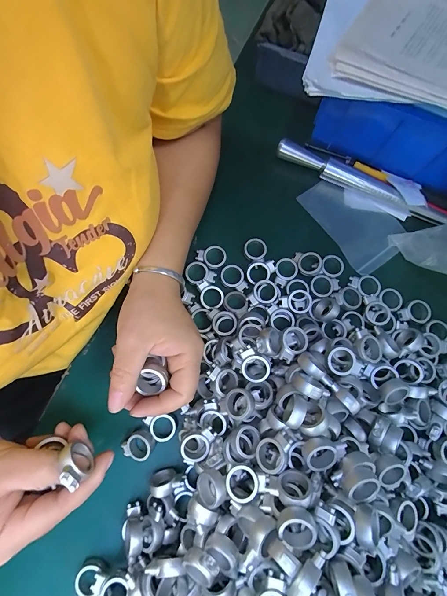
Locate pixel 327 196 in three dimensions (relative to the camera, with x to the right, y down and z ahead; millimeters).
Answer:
(126, -123, 342)

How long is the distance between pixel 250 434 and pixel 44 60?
11.16 inches

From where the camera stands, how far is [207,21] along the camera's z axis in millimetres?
190

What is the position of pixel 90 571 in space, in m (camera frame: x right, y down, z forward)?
(-0.120, 0.246, 0.254)

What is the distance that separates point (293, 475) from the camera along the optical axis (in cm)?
22.3

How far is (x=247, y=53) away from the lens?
0.361 metres

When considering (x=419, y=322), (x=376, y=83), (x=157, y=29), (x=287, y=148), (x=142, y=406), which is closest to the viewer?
(x=157, y=29)

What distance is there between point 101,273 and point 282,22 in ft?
1.237

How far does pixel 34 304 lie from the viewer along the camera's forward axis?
7.86 inches

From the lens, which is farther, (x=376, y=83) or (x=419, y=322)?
(x=419, y=322)

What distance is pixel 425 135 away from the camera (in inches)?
11.45

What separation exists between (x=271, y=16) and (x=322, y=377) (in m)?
0.405

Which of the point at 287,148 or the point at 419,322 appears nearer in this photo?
the point at 419,322

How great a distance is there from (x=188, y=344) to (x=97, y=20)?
0.190 meters

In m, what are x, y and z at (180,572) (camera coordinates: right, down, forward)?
(-0.033, 0.213, 0.219)

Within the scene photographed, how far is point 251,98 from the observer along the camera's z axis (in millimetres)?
399

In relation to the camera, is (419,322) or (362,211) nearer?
(419,322)

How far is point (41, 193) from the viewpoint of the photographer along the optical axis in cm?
16.1

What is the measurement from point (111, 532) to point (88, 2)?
15.01 inches

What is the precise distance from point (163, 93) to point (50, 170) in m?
0.105

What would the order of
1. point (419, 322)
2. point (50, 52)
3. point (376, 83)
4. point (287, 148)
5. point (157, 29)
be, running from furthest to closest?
point (287, 148)
point (419, 322)
point (376, 83)
point (157, 29)
point (50, 52)

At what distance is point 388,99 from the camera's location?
10.18 inches

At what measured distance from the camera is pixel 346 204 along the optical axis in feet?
1.128
